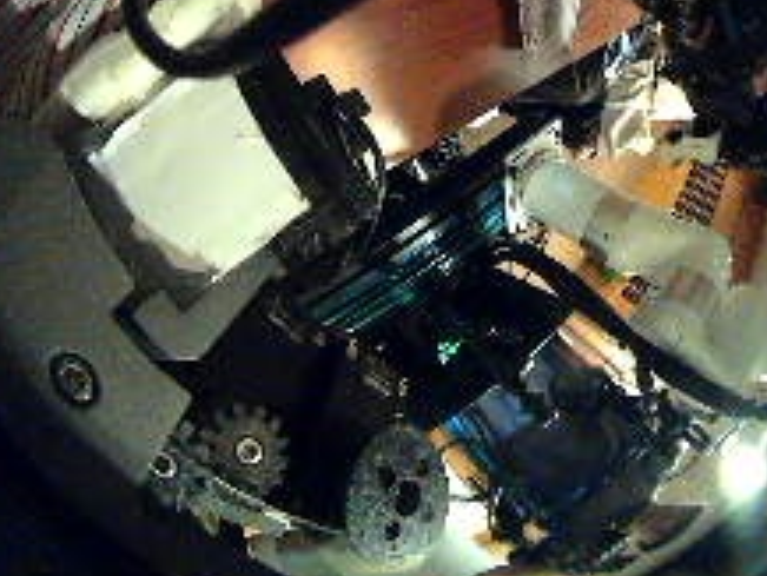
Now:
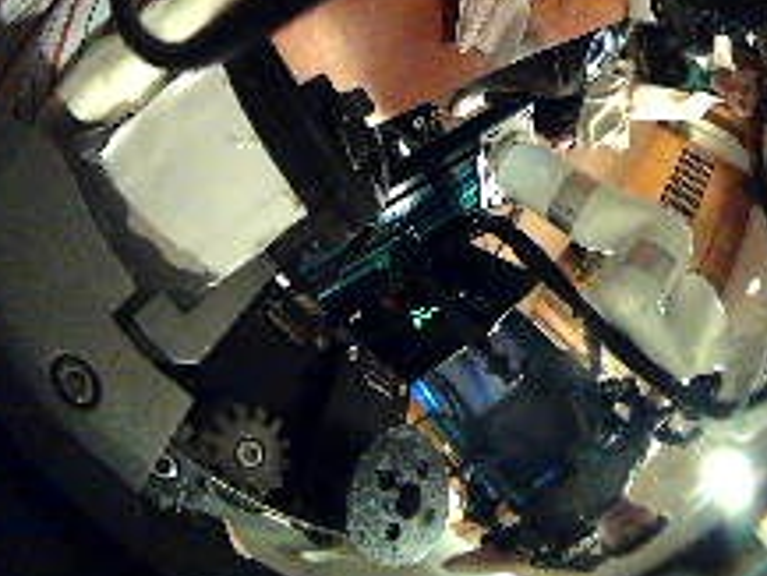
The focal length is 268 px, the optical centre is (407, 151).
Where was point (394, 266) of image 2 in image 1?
[418, 301]
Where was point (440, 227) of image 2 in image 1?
[463, 258]
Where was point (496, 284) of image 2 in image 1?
[527, 316]
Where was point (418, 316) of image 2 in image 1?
[444, 351]
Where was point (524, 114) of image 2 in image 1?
[550, 131]
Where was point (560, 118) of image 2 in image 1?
[580, 126]
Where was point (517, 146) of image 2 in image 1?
[544, 166]
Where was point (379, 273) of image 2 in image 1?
[404, 309]
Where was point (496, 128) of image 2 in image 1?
[521, 149]
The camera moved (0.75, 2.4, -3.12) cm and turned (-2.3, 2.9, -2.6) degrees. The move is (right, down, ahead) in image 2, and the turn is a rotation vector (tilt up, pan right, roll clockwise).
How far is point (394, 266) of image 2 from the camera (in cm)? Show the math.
Same point in image 1: (418, 301)
Lens distortion: too large to triangulate
Estimated depth ≈ 42.0 cm
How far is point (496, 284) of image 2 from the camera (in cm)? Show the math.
Same point in image 1: (527, 316)
Lens distortion: too large to triangulate
Estimated depth ≈ 39.2 cm
